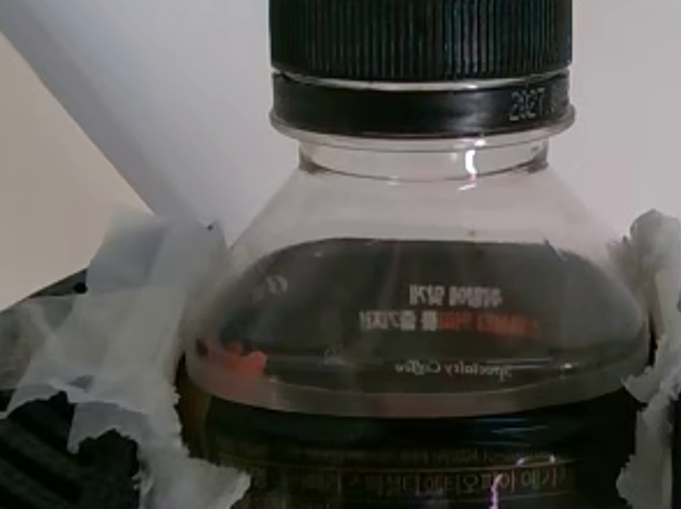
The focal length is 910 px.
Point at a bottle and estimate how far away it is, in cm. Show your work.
Position in the image: (420, 332)
Opposite edges: (184, 384), (619, 384)
Size in the image = 619 - 184 = 435 px
True size ~ 4.8 cm
Depth = focal length * true size / size in the image = 910 * 4.8 / 435 = 10.0 cm
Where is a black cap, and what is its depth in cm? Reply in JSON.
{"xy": [385, 49], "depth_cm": 9.8}
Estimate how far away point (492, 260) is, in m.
0.103
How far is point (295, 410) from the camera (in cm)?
9.3
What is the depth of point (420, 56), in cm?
9.8
